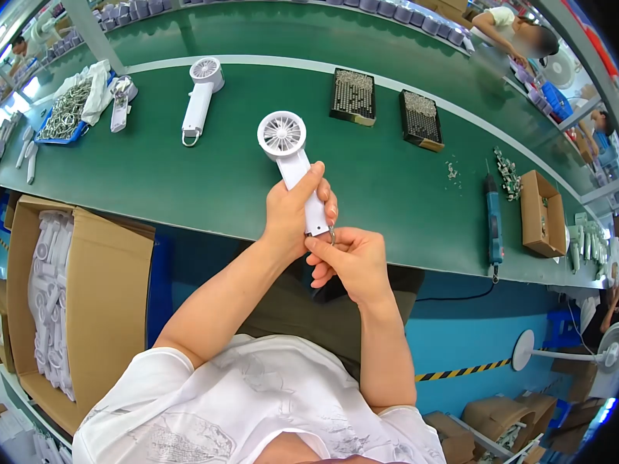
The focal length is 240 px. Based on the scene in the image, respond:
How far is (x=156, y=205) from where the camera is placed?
1.197 feet

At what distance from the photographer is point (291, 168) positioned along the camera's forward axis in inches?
12.23

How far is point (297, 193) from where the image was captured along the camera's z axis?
0.287m

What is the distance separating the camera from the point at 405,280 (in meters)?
0.485

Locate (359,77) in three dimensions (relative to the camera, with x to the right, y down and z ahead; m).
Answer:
(0.114, -0.334, 0.428)

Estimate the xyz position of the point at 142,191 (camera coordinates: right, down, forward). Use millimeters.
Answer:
(-319, -78, 370)

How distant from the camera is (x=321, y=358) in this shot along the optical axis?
0.394m

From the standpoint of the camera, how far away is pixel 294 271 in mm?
501

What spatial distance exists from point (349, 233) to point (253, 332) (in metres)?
0.289

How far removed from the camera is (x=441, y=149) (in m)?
0.429

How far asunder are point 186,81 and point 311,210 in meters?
0.420

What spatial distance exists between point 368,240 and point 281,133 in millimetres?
178

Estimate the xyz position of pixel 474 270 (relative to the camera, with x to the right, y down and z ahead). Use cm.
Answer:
(34.8, 8.1, 40.7)

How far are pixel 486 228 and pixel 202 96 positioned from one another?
645 mm

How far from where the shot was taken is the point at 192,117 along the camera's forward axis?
35.9 cm

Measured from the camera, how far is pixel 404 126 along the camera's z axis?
42.6cm
